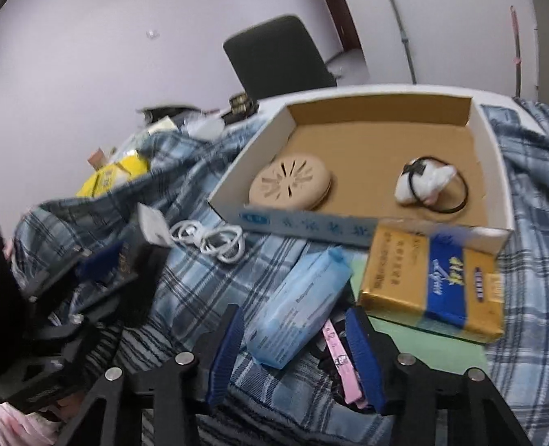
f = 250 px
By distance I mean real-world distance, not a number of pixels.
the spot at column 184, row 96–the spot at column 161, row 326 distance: 191.2 centimeters
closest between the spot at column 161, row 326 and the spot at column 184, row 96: the spot at column 161, row 326
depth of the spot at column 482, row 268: 10.7 centimeters
